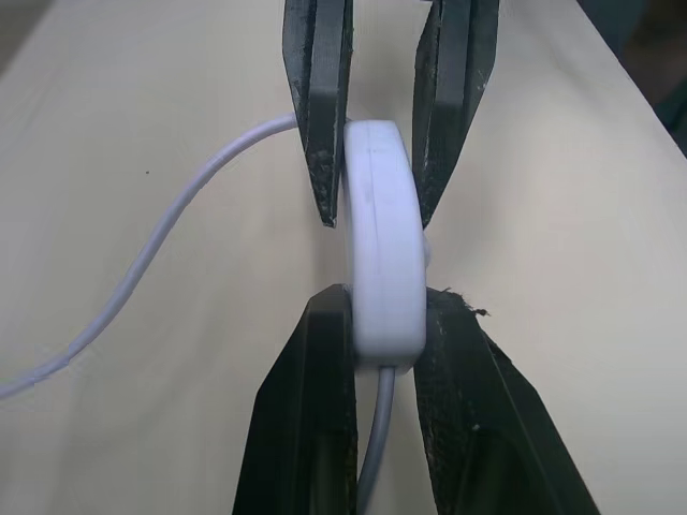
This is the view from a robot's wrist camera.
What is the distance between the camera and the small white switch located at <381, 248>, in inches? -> Roughly 3 in from the viewpoint.
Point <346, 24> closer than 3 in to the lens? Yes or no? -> no
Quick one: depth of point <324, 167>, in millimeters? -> Around 94 mm.
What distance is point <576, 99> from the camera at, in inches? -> Around 9 in.
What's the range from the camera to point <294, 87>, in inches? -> I'd estimate 4 in.
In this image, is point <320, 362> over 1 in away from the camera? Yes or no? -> yes
